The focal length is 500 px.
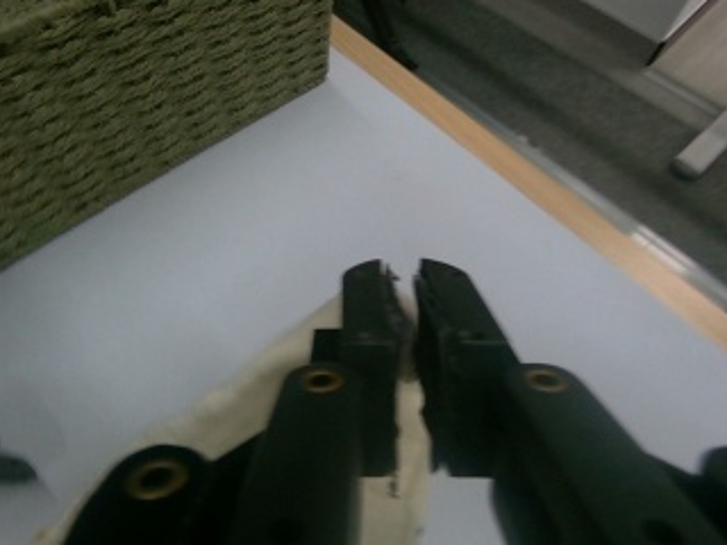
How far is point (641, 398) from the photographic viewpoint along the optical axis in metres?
0.26

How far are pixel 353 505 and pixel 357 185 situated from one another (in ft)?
0.92

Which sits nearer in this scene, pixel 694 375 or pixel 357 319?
pixel 357 319

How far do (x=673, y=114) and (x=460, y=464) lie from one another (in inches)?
60.97

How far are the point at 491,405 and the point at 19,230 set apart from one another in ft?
0.92

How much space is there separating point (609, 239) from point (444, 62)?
3.838 ft

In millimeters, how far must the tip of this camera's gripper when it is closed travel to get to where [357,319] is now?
31

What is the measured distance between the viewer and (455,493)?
0.23m

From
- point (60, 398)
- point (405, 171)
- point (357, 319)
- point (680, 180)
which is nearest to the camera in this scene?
point (357, 319)

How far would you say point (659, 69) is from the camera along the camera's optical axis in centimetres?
139.4

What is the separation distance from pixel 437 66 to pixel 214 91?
1.18 m

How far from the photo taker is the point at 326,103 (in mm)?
351

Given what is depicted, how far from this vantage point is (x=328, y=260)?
0.29 m

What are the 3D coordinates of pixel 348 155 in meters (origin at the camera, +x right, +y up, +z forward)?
(-0.010, 0.078, 0.330)

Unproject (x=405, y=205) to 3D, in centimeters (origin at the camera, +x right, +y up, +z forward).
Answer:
(2.7, 4.2, 31.3)

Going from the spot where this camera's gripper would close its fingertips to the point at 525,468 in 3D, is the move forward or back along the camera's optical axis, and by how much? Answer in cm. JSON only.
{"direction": "back", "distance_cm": 5.2}

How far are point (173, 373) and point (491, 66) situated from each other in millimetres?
1342

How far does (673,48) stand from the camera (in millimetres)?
1437

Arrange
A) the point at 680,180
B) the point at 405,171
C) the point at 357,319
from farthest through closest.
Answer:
the point at 680,180
the point at 405,171
the point at 357,319

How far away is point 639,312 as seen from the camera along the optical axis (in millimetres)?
287

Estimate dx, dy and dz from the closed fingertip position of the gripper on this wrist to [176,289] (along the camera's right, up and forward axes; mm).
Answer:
(-113, -3, 163)

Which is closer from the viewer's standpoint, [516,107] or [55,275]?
[55,275]

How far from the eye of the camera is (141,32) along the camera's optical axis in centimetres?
23.4

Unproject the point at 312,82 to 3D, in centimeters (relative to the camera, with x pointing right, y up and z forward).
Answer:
(-3.7, 13.6, 35.2)

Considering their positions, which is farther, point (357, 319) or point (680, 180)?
point (680, 180)

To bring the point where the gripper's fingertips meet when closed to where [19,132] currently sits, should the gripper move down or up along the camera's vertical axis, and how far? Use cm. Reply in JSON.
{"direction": "up", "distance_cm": 7.1}

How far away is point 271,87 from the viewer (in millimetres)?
326
